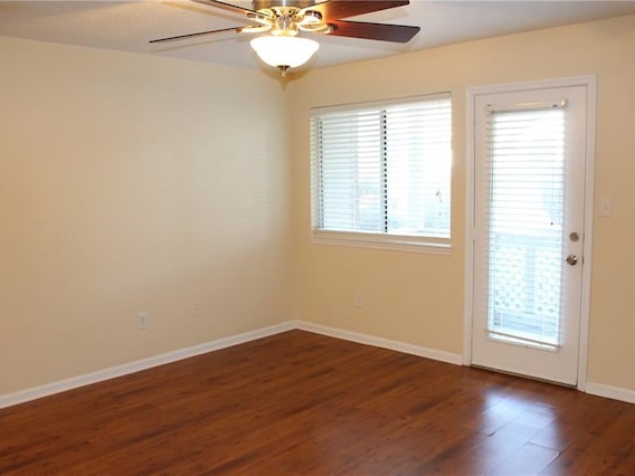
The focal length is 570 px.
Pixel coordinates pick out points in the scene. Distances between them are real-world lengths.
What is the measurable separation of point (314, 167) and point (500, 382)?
2.55 metres

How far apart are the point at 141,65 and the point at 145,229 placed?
126 cm

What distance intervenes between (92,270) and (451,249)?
271cm

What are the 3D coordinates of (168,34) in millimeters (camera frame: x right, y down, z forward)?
(-976, -1334, 3717)

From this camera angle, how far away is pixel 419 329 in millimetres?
4711

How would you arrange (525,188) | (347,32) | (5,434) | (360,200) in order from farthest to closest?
(360,200), (525,188), (5,434), (347,32)

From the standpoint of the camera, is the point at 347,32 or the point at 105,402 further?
the point at 105,402

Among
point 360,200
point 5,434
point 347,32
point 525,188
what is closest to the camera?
point 347,32

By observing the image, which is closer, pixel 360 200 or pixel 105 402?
pixel 105 402

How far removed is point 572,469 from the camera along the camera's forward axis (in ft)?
9.36

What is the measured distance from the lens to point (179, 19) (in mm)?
3357

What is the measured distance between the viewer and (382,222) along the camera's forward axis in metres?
4.95

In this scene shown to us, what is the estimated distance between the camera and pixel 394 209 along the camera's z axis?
16.0 feet

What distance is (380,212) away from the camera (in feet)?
16.3

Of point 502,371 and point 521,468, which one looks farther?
point 502,371

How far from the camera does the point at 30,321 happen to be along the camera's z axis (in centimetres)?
387

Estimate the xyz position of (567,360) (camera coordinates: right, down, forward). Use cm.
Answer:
(172, 84, 391)

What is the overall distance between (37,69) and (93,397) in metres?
2.26

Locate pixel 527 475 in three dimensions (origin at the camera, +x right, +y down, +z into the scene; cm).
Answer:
(104, 117, 281)

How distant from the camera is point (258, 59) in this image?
15.4 ft

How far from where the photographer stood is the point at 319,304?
17.9 feet

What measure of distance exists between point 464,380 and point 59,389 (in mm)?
2884

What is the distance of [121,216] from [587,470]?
345 centimetres
